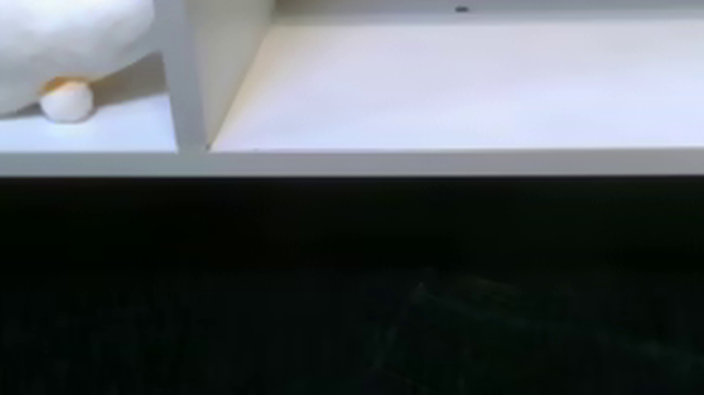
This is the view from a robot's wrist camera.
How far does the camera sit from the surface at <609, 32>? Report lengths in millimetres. ~421 mm
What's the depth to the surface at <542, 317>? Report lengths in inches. ~13.1 in
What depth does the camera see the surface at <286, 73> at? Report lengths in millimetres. ~399 mm
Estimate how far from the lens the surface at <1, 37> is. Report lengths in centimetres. ~34.8 cm
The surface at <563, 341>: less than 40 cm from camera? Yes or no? yes
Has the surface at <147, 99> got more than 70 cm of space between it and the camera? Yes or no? no
